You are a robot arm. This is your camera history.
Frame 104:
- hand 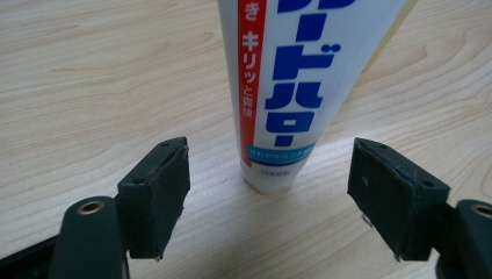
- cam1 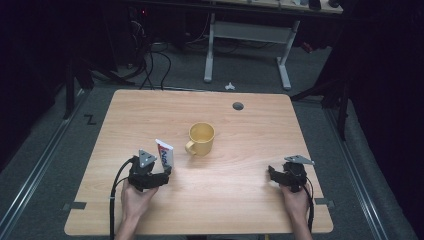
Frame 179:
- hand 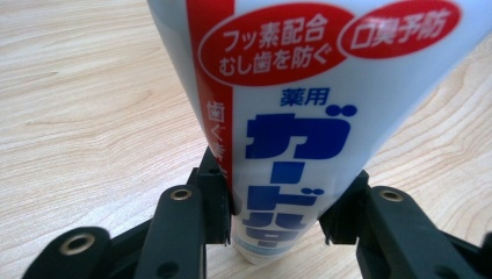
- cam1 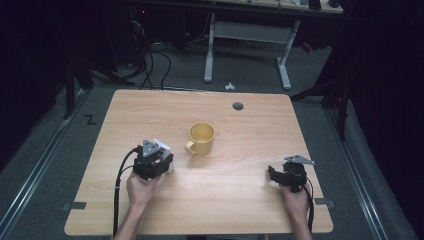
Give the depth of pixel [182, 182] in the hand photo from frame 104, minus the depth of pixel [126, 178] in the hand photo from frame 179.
-8.4 cm.
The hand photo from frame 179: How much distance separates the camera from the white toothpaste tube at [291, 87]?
4.5 cm.
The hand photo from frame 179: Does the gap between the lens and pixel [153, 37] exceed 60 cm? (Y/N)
N.
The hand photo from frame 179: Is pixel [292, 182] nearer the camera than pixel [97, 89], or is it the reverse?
Pixel [292, 182].
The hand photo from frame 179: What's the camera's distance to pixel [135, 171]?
18.3 cm.
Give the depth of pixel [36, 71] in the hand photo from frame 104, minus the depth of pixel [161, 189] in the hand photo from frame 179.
3.2 cm.
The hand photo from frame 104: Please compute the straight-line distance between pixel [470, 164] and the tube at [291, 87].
17.1 cm.
